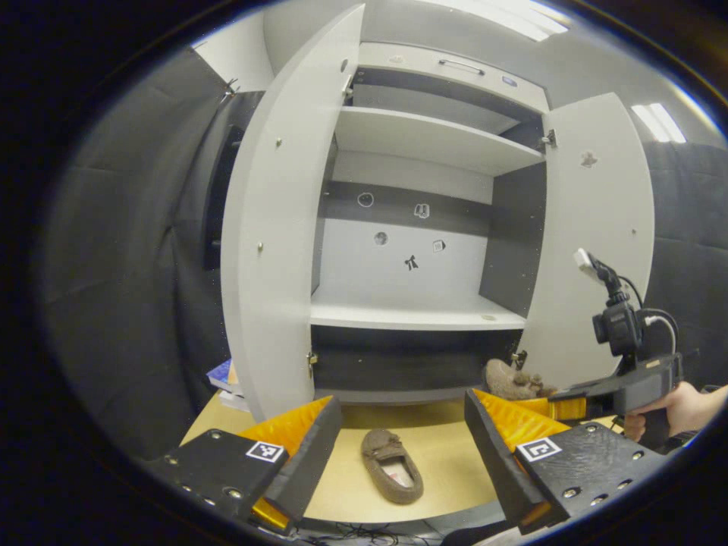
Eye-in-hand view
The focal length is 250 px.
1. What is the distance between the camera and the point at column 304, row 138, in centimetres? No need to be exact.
23 cm
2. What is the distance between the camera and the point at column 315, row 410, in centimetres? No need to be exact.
12 cm
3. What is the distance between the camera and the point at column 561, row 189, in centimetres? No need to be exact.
34 cm
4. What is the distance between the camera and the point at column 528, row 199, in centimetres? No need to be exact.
45 cm
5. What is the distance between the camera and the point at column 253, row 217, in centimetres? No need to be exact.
16 cm
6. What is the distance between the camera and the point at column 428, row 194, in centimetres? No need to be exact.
62 cm
